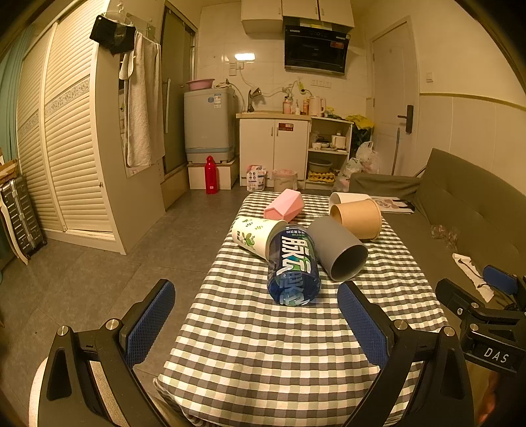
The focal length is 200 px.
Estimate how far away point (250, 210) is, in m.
0.502
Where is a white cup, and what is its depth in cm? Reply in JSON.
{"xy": [252, 235], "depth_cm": 31.6}
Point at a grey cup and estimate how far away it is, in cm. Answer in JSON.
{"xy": [340, 252], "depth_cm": 25.7}
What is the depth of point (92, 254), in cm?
106.5
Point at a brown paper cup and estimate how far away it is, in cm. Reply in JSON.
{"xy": [360, 217], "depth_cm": 34.6}
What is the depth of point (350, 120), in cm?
185.8
